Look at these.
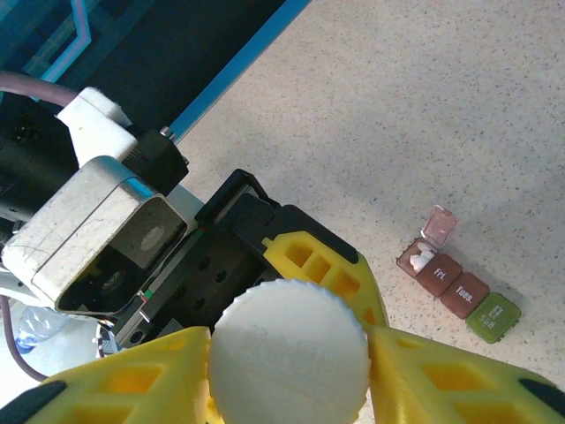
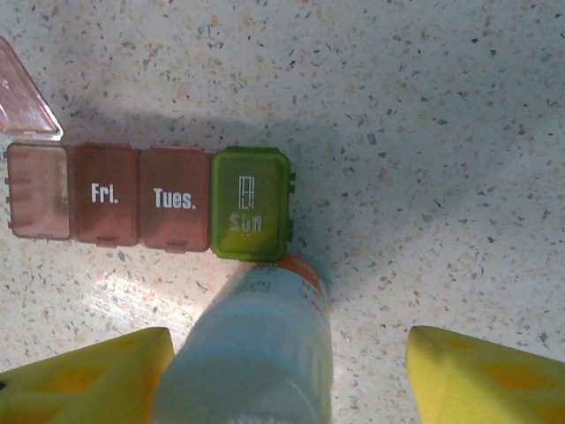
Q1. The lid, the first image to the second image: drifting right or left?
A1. Left

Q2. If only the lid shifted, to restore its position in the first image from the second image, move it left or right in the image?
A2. Right

